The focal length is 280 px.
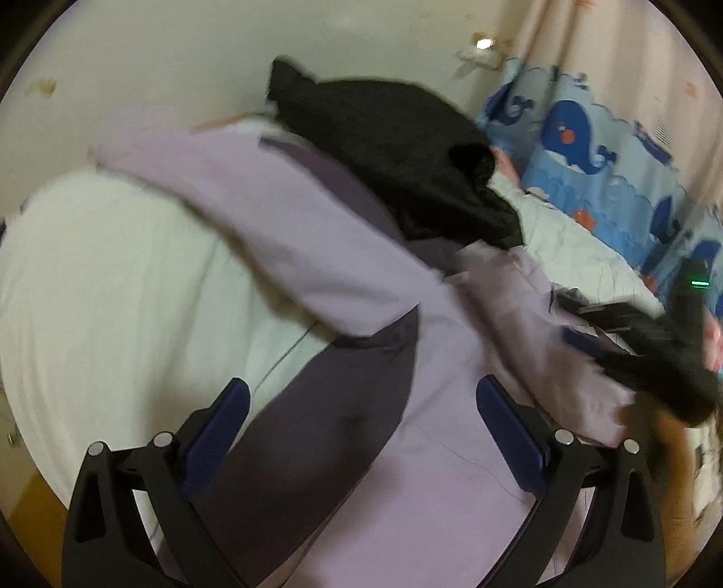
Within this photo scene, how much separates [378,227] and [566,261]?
506mm

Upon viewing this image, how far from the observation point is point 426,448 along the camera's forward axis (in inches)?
7.03

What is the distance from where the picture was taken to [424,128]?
15.23 inches

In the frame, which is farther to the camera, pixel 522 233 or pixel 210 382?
pixel 522 233

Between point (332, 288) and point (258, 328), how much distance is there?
8.4cm

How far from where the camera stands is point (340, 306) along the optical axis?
224 mm

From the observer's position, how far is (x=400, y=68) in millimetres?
811

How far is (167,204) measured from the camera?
0.19m

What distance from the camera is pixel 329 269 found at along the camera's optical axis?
0.706 ft

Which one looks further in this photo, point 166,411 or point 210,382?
point 210,382

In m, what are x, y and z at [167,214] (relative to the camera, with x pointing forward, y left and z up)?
(0.186, 0.164, 0.075)

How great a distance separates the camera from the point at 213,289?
211 millimetres

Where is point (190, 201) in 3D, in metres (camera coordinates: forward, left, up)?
(0.203, 0.153, 0.090)

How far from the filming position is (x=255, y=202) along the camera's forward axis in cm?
21.7

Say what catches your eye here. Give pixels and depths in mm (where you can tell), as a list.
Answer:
- crumpled black garment (398, 158): 350 mm
- white sheet (113, 294)

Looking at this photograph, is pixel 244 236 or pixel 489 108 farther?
pixel 489 108

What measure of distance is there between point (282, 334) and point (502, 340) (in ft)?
0.67

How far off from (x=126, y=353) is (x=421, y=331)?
0.772ft
